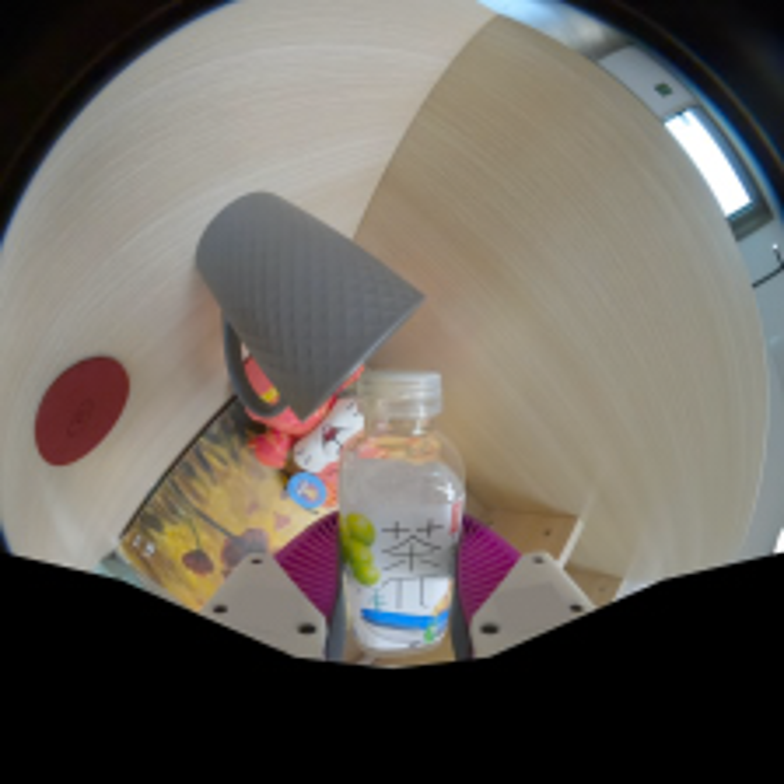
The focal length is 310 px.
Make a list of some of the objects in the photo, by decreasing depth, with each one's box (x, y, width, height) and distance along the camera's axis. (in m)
1. yellow floral picture board: [116, 402, 213, 210]; 0.344 m
2. gray textured mug: [196, 192, 228, 228]; 0.114 m

